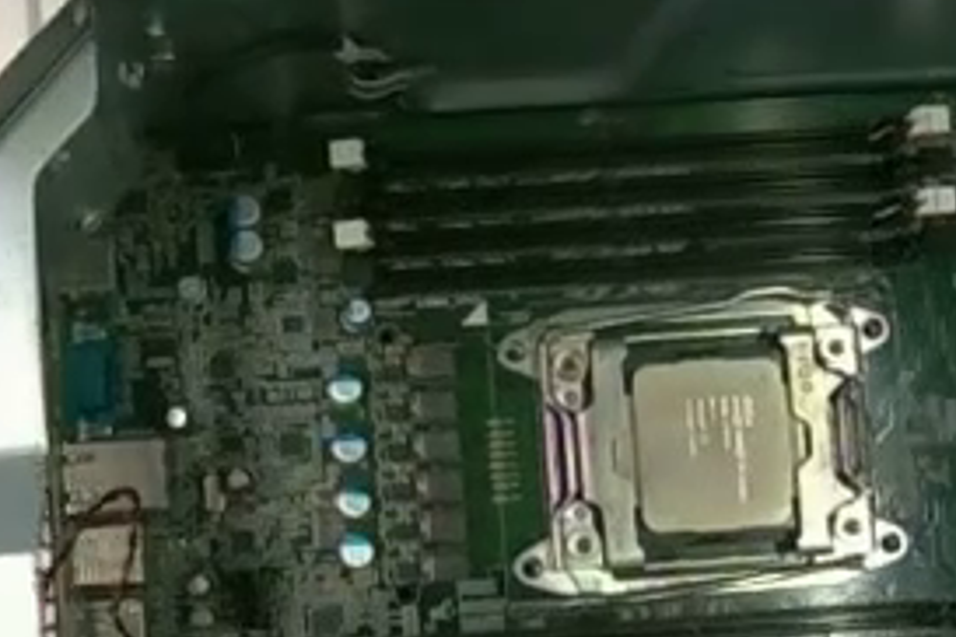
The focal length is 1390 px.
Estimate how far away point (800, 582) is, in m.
0.357
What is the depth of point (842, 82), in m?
0.358
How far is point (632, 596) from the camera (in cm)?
35.6
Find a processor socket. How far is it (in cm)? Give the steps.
Position in the image: (705, 428)
Edge pixels: (549, 457), (866, 432)
Span in the image = √((866 − 549)² + (457 − 432)²) = 318 px
Actual span ≈ 8.2 cm
Depth = focal length × actual span / span in the image = 1390 × 8.2 / 318 = 35.8 cm
